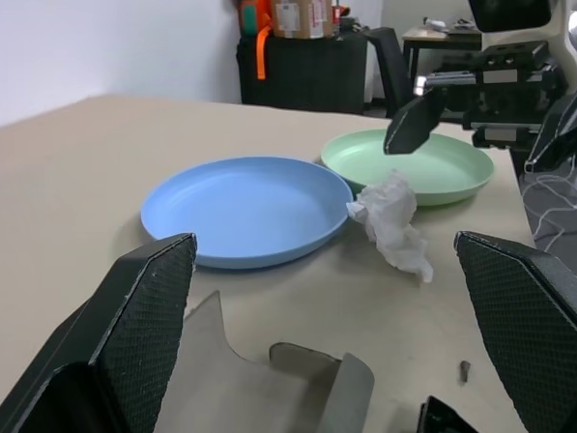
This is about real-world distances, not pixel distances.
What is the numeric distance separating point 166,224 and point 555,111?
29.8 cm

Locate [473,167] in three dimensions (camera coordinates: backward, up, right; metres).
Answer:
(-0.437, 0.057, 0.215)

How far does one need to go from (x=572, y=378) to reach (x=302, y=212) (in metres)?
0.307

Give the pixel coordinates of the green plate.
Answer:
(413, 162)

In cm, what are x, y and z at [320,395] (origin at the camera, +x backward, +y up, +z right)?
(-20.1, -9.5, 1.7)

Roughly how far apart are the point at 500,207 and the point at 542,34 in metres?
0.195

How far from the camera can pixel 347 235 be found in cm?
33.5

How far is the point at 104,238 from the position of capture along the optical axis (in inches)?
13.55

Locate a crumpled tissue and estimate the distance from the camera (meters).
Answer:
[395,222], 0.296 meters

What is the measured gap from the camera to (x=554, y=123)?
188mm

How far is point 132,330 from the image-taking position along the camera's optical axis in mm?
67

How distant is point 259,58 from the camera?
1.365 metres

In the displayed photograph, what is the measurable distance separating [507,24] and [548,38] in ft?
0.079

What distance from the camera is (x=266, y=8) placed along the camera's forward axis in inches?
52.47

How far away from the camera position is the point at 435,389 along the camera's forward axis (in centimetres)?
20.5

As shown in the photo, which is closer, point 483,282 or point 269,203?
point 483,282

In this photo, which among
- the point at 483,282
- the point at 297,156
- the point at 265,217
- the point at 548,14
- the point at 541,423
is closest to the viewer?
the point at 541,423

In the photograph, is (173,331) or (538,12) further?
(538,12)

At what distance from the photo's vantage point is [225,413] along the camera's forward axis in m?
0.196
